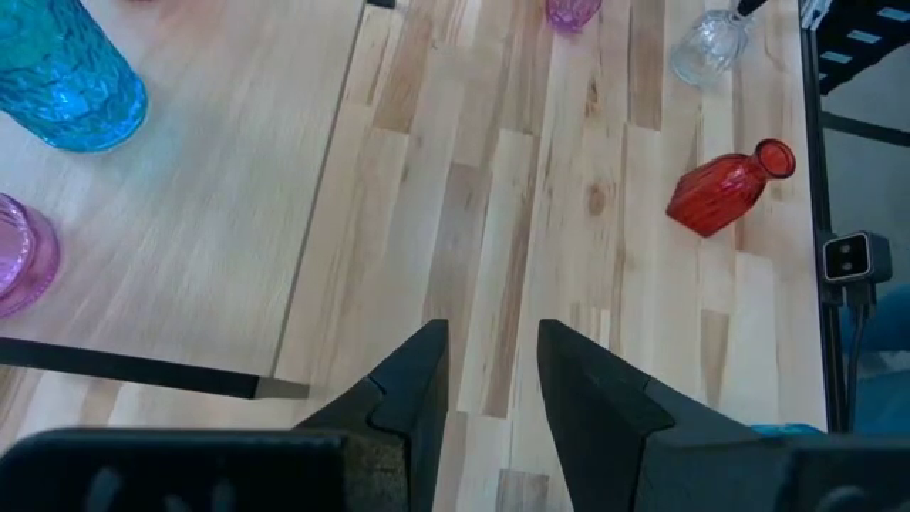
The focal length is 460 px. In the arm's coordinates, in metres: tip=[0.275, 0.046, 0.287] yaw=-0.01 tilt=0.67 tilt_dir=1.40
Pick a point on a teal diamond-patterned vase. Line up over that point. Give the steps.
Teal diamond-patterned vase: pixel (71, 86)
Going straight down, the gripper lands at: (428, 390)
Gap right in the picture ≈ -0.182 m
Gap up in the picture ≈ 0.130 m
Picture right, in the arm's axes = (cos(yaw), sin(yaw)) = (cos(-0.01), sin(-0.01)) = (1.000, -0.010)
Picture up, in the arm's axes = (-sin(yaw), cos(yaw)) = (0.010, 1.000)
Move = gap right * picture right + gap up * picture up = -0.182 * (1.000, -0.010) + 0.130 * (0.010, 1.000) = (-0.181, 0.132) m
Target = tip + move = (0.275, 0.046) + (-0.181, 0.132) = (0.094, 0.178) m
Distance to move = sqrt((-0.181)^2 + 0.132^2) = 0.224 m
Lined up before moving (within 0.02 m)? 0.224 >= 0.02, so no
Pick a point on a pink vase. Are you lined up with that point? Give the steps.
Pink vase: pixel (30, 249)
Going straight down, the gripper lands at: (428, 390)
Gap right in the picture ≈ -0.207 m
Gap up in the picture ≈ 0.060 m
Picture right, in the arm's axes = (cos(yaw), sin(yaw)) = (cos(-0.01), sin(-0.01)) = (1.000, -0.010)
Picture up, in the arm's axes = (-sin(yaw), cos(yaw)) = (0.010, 1.000)
Move = gap right * picture right + gap up * picture up = -0.207 * (1.000, -0.010) + 0.060 * (0.010, 1.000) = (-0.206, 0.062) m
Target = tip + move = (0.275, 0.046) + (-0.206, 0.062) = (0.069, 0.108) m
Distance to move = sqrt((-0.206)^2 + 0.062^2) = 0.215 m
Lined up (within 0.02 m)? 0.215 >= 0.02, so no
